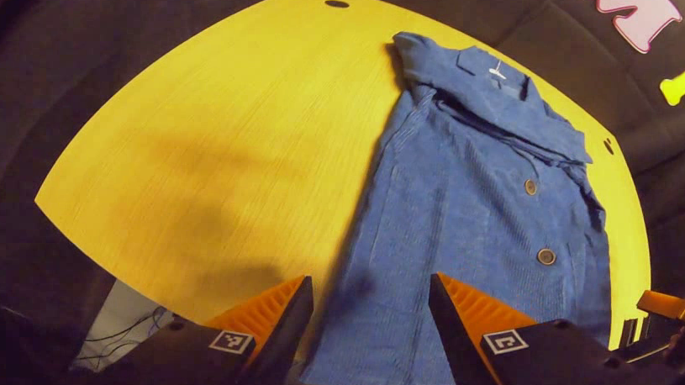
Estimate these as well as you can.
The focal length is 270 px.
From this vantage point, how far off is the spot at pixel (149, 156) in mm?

209

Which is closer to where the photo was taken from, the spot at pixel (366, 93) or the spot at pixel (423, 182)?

spot at pixel (423, 182)

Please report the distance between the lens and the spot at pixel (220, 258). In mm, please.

184

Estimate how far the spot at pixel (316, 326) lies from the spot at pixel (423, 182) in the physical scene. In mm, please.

173

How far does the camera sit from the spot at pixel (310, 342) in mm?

171

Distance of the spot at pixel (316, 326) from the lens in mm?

177

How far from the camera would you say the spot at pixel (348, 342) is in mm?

168

